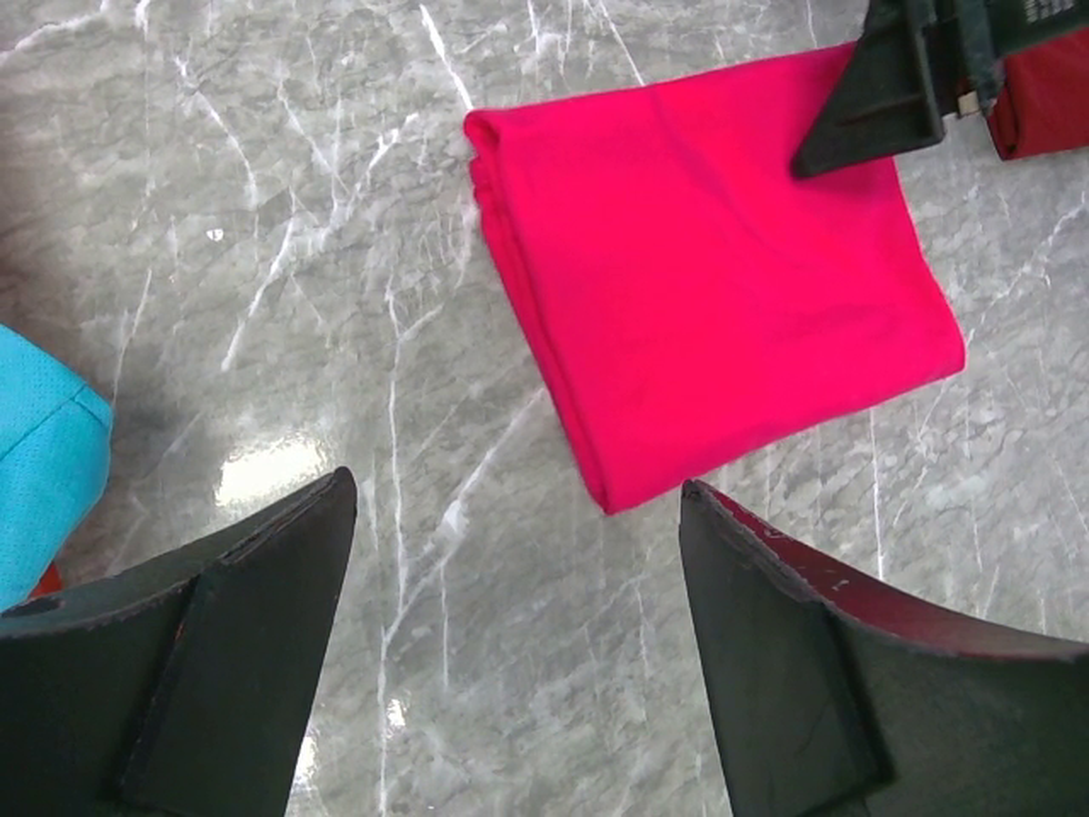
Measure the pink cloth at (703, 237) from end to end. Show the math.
Real size ~ 21.2 cm
Edge pixels: (646, 89), (781, 437)
Apparent size = sqrt((781 - 646)**2 + (437 - 89)**2) = 373 px
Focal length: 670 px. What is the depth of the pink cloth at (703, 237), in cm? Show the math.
Distance = focal length * real size / apparent size = 670 * 21.2 / 373 = 38.1 cm
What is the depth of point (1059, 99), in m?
0.465
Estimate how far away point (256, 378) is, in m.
0.316
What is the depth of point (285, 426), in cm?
31.6
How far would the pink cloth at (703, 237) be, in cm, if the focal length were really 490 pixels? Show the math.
Distance = focal length * real size / apparent size = 490 * 21.2 / 373 = 27.8 cm
